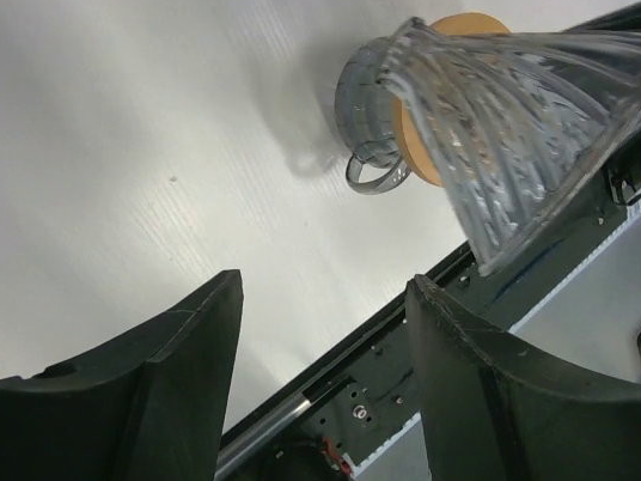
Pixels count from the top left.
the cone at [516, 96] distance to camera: 15.0 centimetres
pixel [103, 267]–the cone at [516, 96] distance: 29.9 centimetres
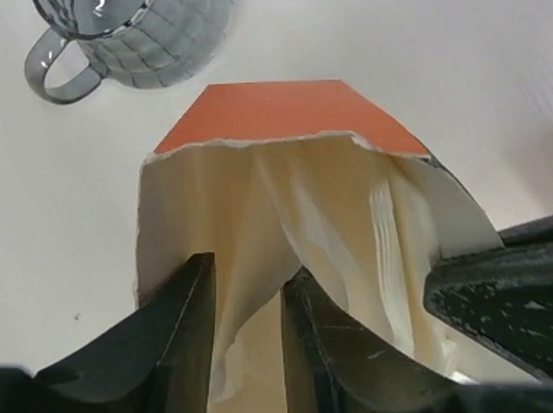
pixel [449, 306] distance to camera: 12.5 centimetres
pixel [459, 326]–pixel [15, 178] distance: 36.7 centimetres
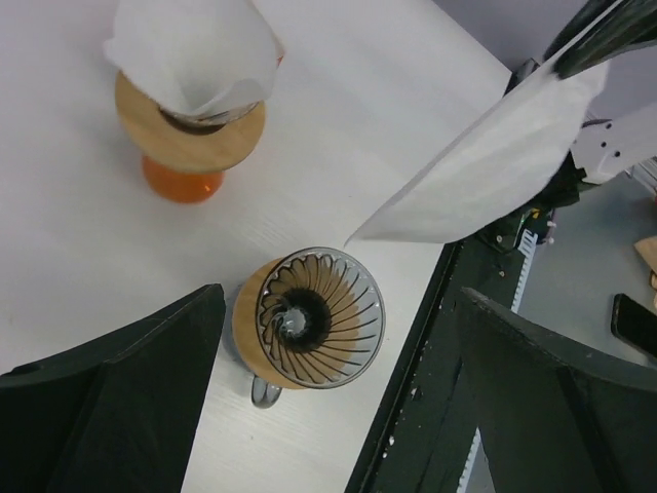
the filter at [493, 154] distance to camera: 15.0 centimetres
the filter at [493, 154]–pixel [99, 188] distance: 40.8 centimetres
